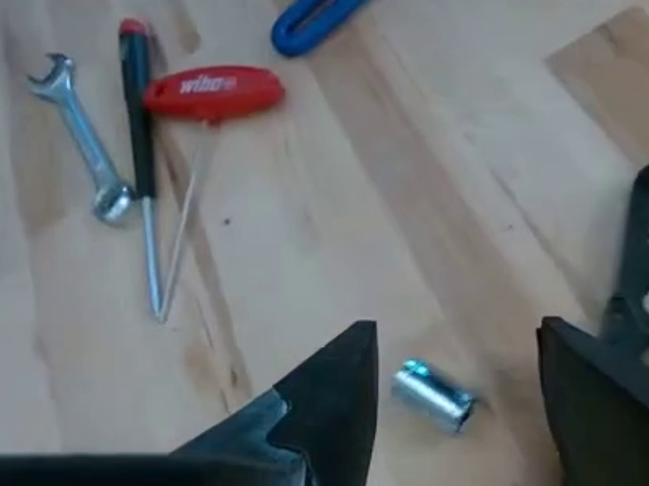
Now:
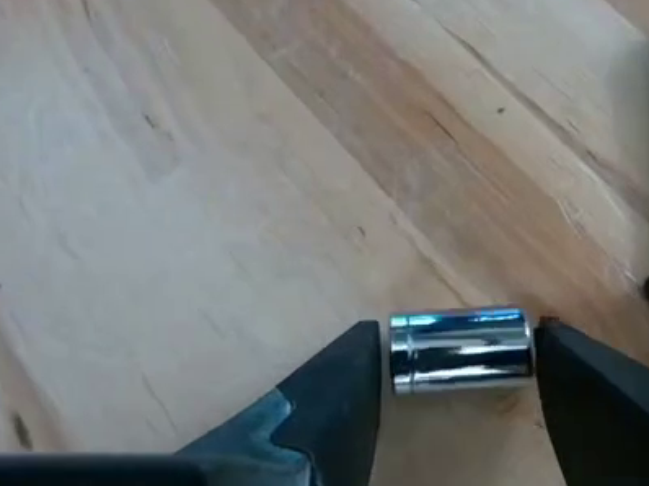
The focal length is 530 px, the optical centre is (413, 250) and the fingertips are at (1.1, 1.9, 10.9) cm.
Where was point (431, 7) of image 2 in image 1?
[483, 150]
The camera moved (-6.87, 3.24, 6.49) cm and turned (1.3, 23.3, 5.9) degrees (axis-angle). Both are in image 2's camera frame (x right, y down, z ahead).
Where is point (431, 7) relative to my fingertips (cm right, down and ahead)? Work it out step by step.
Match in image 1: (483, 150)
Lens distortion: small
With the camera's turn undone = (483, 150) rotated by (-1.3, -23.3, -5.9) degrees = (253, 164)
Disparity in x = 253 − 431 = -178 px
Pixels from centre = 253 − 413 = -160 px
Depth = (focal length × move right − pixels from centre × move ahead) / disparity = (530 × (-6.87) − (-160) × 6.49) / (-178) = (-3641.1 − (-1038.4)) / (-178) = -2602.7 / (-178) = 14.6 cm
Right of the camera = (x − centre x) × depth / focal length = (431 − 413) × 14.6 / 530 = 0.5 cm
Down from the camera = (y − centre y) × depth / focal length = (7 − 250) × 14.6 / 530 = -6.7 cm
Offset = (right, down, depth) − fingertips = (0.5, -6.7, 14.6) − (1.1, 1.9, 10.9) = (-0.6, -8.6, 3.7) cm
Between the fingers? no
